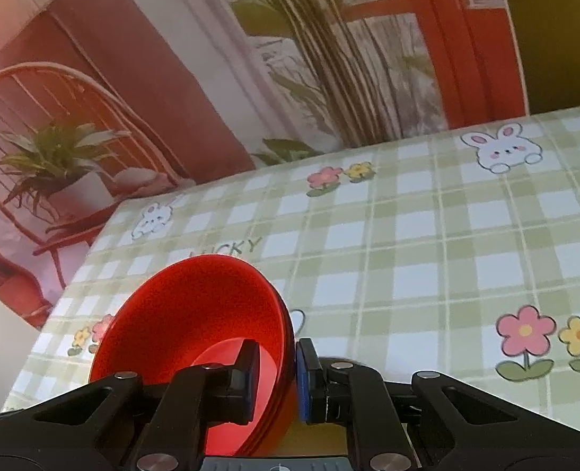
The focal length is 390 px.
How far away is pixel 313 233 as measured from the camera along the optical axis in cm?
38.9

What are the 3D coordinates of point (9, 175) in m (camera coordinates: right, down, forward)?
(-0.528, -0.122, 0.610)

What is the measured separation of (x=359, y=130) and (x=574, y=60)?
1.012ft

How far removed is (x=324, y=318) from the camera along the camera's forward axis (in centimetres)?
30.9

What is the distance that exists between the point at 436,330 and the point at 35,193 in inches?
28.58

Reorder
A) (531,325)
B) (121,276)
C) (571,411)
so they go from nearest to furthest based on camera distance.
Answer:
(571,411)
(531,325)
(121,276)

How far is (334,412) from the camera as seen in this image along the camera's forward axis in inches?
3.72

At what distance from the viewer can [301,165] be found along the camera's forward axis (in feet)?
1.646

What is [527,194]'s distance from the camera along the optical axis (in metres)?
0.306

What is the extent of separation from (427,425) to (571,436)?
0.104 ft

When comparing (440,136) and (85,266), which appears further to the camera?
(85,266)

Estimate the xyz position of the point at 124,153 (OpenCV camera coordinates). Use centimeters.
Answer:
(-26.6, -13.4, 59.4)

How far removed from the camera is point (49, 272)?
820 millimetres

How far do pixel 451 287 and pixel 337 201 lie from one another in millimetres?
170

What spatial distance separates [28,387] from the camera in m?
0.397

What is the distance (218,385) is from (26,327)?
1288 millimetres

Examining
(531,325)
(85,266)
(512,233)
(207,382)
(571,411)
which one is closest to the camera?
(207,382)

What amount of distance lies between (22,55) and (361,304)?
557 mm

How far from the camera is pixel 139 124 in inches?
21.58

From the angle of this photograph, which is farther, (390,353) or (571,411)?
(390,353)

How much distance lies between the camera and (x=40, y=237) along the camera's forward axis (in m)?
0.749

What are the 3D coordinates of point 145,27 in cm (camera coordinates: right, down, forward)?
(-17.7, -26.2, 42.2)

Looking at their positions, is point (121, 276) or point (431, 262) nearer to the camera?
point (431, 262)
